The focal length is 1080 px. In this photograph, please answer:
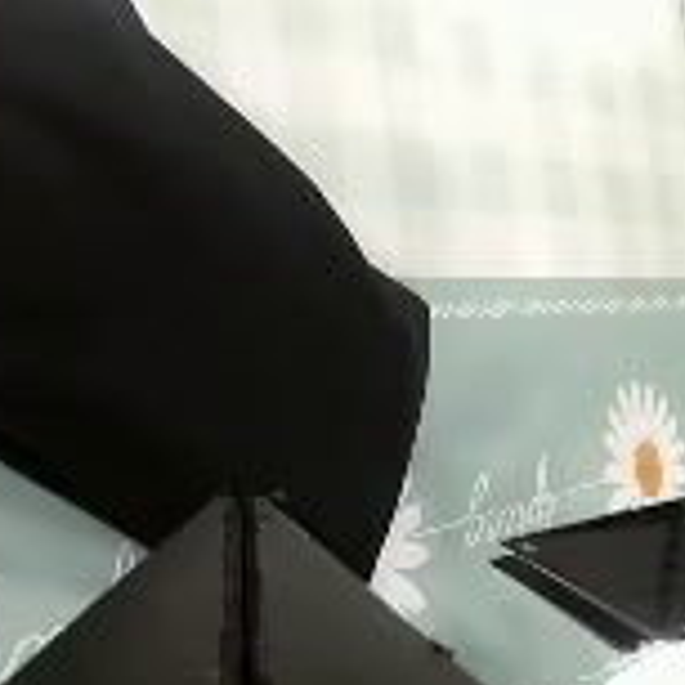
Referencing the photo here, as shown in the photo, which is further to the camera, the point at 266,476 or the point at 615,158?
the point at 615,158

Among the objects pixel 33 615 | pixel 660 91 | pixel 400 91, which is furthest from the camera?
pixel 660 91

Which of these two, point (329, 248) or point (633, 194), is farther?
point (633, 194)

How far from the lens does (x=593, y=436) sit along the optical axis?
689 millimetres

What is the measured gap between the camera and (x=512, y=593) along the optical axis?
23.52 inches

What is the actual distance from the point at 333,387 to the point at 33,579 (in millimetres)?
177

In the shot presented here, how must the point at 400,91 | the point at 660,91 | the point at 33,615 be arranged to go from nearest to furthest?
the point at 33,615 < the point at 400,91 < the point at 660,91

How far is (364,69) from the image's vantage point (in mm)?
568

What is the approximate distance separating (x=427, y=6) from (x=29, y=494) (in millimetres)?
377

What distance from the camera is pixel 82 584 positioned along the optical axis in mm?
393

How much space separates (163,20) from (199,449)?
7.39 inches

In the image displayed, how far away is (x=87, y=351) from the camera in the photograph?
15.82 inches

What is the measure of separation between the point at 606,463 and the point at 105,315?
0.396 metres

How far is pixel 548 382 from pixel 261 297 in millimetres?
247

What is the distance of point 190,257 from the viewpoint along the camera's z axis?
443 mm

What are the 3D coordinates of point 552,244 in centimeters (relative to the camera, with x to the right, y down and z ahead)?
(13.1, -6.1, 68.5)

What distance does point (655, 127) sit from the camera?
32.13 inches

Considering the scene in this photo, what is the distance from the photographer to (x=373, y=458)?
1.705 feet

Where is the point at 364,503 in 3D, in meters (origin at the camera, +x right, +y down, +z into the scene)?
(0.011, 0.077, 0.511)

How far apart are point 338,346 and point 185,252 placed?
0.099 meters

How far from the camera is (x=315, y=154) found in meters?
0.529

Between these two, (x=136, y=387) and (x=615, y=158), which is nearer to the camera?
(x=136, y=387)

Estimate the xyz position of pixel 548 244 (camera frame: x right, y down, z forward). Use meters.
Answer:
(0.127, -0.061, 0.680)
